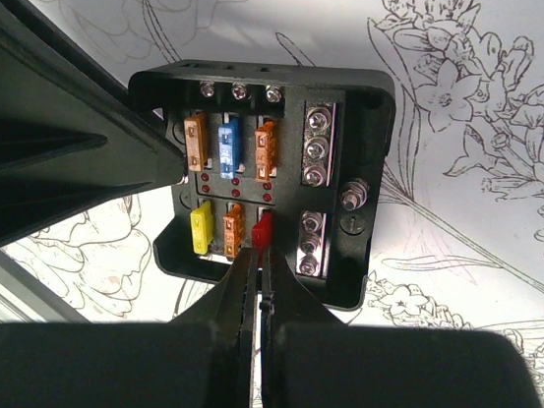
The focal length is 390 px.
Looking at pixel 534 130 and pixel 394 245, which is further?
pixel 394 245

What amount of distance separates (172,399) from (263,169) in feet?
0.353

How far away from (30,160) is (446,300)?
0.170 metres

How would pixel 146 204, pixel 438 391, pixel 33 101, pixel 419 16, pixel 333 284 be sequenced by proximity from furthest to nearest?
pixel 146 204, pixel 333 284, pixel 419 16, pixel 33 101, pixel 438 391

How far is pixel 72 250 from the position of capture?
0.749 ft

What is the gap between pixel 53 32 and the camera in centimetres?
11.6

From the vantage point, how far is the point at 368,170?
133 millimetres

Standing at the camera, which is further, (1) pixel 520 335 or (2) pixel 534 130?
(1) pixel 520 335

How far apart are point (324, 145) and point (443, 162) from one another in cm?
5.2

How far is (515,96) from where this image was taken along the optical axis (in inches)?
5.14

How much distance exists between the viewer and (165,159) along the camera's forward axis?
5.32 inches

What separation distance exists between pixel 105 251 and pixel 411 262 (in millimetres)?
166

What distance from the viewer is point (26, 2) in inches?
4.36

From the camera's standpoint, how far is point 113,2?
0.153 metres

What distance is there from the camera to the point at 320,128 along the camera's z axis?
0.408 ft

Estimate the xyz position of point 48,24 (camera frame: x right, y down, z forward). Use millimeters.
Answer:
(-68, -55, 116)

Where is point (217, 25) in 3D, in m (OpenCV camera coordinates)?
(-0.021, -0.068, 0.146)

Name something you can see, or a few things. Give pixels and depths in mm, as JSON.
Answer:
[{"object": "red fuse", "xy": [262, 231], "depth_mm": 143}]
